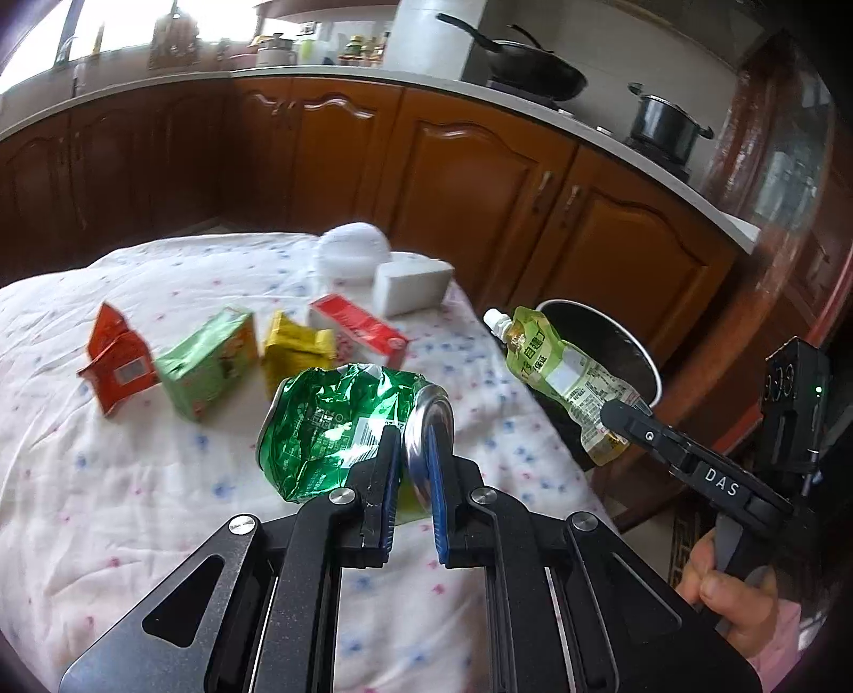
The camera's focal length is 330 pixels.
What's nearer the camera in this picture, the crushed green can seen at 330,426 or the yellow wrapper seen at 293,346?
crushed green can
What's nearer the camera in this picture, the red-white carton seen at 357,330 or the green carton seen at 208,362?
green carton
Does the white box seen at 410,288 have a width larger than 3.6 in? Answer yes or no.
no
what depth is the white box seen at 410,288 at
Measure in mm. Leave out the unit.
320
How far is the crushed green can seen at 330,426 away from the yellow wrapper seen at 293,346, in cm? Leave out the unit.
11.0
